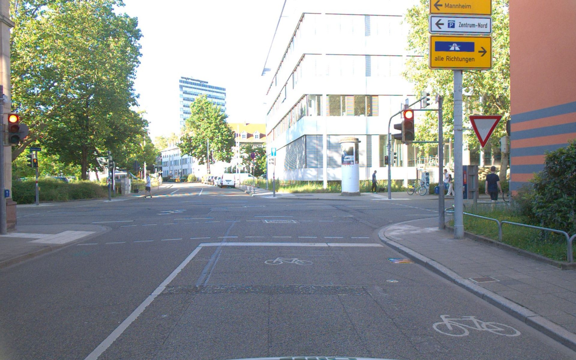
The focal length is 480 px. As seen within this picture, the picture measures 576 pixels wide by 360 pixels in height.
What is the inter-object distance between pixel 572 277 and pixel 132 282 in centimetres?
656

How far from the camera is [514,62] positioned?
17.1 m

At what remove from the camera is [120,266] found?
345 inches

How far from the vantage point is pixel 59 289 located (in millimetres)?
7175

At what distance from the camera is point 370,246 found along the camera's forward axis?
1119cm

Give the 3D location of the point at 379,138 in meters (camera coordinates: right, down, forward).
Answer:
(8.61, -3.62, 48.09)

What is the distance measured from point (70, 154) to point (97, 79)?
631 inches

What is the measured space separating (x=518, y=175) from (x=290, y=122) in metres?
43.6

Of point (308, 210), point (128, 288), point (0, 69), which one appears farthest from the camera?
point (308, 210)

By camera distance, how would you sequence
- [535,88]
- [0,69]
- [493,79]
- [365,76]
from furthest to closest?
1. [365,76]
2. [493,79]
3. [535,88]
4. [0,69]

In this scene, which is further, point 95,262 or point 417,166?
point 417,166

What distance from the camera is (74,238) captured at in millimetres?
13384

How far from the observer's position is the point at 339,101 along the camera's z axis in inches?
2067

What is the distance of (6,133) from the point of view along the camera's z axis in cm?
1370

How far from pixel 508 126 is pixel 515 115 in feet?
5.76

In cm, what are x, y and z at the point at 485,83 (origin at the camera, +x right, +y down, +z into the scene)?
(1381, -639, 3465)

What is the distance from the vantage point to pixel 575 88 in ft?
46.5

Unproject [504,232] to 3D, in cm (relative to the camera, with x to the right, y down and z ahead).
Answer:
(457, 114, 1048)

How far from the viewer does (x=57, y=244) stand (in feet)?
39.7

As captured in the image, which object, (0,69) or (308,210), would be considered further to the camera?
(308,210)

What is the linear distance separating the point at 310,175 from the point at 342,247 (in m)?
36.1

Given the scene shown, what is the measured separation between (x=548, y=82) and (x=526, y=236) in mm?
7697

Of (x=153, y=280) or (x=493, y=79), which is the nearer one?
(x=153, y=280)
